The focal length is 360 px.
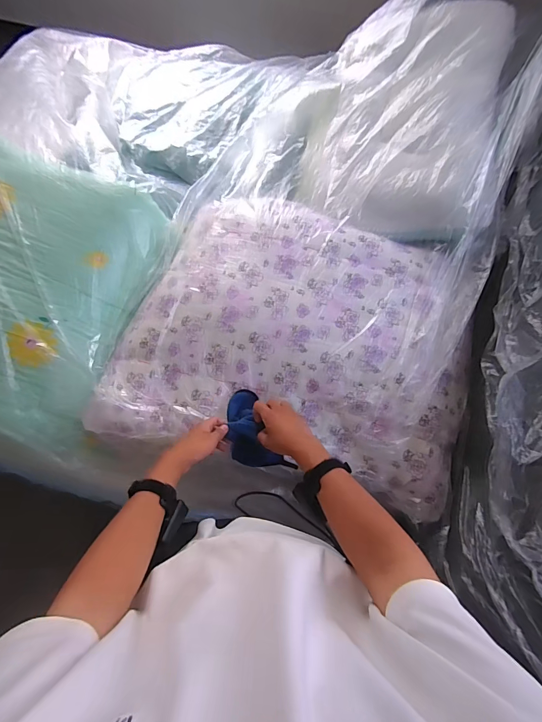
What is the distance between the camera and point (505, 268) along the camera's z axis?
83.5 centimetres

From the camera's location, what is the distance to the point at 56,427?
839 millimetres

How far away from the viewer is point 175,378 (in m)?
0.795

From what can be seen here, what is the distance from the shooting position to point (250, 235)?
33.07 inches

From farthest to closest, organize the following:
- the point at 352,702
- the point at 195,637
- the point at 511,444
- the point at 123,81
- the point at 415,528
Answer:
the point at 123,81 → the point at 415,528 → the point at 511,444 → the point at 195,637 → the point at 352,702

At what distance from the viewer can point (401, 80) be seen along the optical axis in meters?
0.959

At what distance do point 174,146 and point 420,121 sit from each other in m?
0.757

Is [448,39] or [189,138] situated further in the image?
[189,138]

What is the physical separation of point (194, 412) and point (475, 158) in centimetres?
85.3

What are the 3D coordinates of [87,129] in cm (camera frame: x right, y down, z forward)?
(-46.5, -58.5, 92.9)

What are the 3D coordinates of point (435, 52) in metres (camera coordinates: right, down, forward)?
(0.433, -0.810, 0.968)

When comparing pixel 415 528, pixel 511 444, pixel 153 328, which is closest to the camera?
pixel 511 444

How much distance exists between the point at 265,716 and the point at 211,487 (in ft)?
2.278

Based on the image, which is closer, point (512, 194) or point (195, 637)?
point (195, 637)

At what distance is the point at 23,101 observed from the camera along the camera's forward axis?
953 millimetres

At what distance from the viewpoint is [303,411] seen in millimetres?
782

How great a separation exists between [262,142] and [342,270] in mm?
470

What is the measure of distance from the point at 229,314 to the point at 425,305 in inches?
16.96

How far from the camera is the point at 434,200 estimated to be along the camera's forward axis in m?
0.834

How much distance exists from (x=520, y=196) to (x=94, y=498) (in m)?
1.311

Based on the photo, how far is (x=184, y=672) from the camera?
0.255 meters

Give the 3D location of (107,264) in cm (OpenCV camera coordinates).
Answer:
(-38.6, -22.6, 85.6)

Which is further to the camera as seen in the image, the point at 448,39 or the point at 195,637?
the point at 448,39
